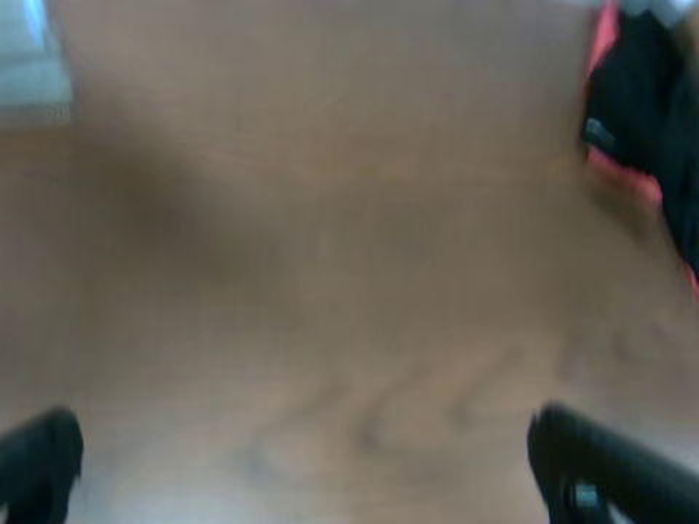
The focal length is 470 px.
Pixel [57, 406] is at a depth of 28.7 centimetres.
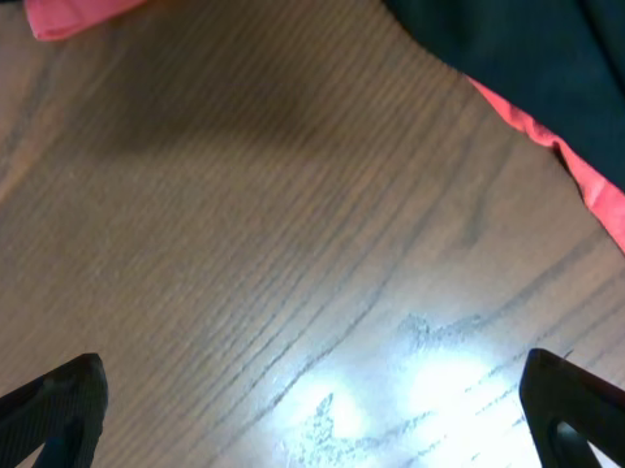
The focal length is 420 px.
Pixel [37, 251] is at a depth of 19.9 centimetres.
